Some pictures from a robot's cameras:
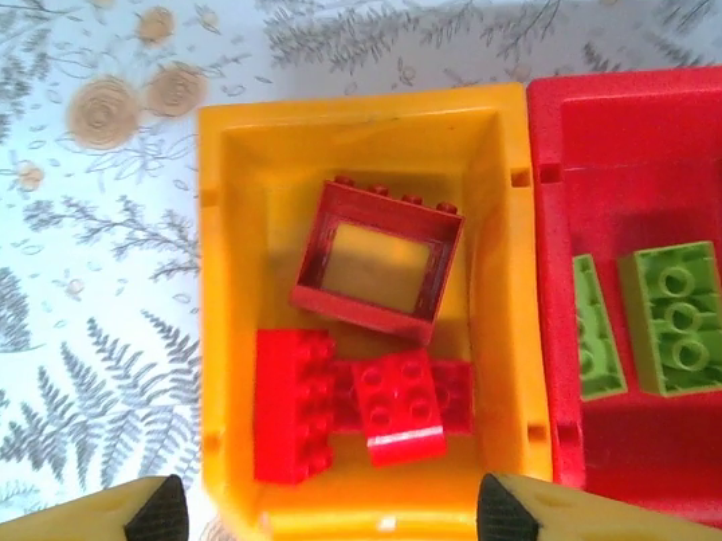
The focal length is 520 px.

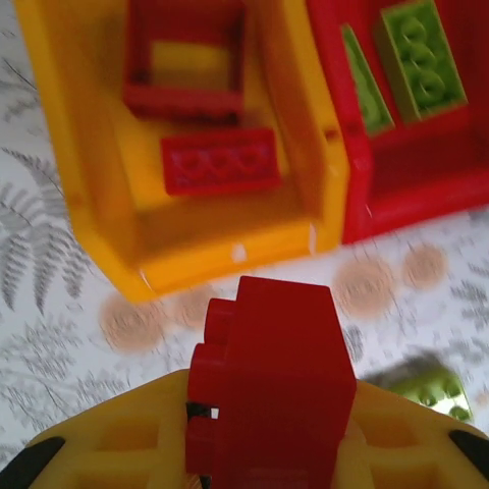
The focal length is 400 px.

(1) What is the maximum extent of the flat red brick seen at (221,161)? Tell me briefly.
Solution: around 6.3 centimetres
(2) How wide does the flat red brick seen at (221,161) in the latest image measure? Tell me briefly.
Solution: My estimate is 3.5 centimetres.
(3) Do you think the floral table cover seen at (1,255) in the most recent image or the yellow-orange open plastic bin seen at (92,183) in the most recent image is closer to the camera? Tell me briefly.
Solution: That's the yellow-orange open plastic bin.
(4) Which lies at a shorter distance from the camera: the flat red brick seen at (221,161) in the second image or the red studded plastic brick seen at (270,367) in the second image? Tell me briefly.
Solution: The red studded plastic brick is nearer the lens.
